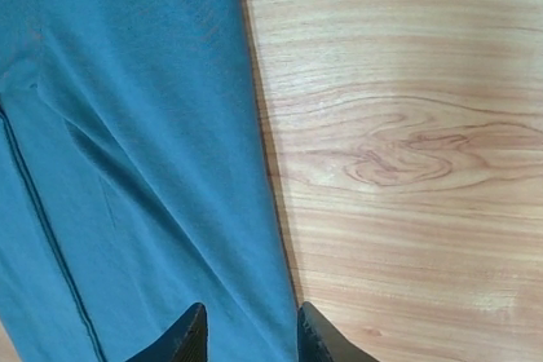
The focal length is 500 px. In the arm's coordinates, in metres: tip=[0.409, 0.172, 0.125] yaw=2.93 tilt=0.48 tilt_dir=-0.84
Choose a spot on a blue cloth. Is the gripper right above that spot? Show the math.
Blue cloth: pixel (102, 191)
Where the gripper would land: (342, 168)
Error right in the picture ≈ -0.136 m
Error up in the picture ≈ -0.036 m
Picture right, in the arm's axes = (cos(yaw), sin(yaw)) = (cos(2.93), sin(2.93)) = (-0.978, 0.210)
Picture up, in the arm's axes = (-sin(yaw), cos(yaw)) = (-0.210, -0.978)
Move = error right * picture right + error up * picture up = -0.136 * (-0.978, 0.210) + (-0.036) * (-0.210, -0.978) = (0.141, 0.007) m
New position = tip + move = (0.409, 0.172) + (0.141, 0.007) = (0.550, 0.179) m
Length of the move = sqrt(0.141^2 + 0.007^2) = 0.141 m
Lined up (within 0.02 m)? 0.141 >= 0.02, so no
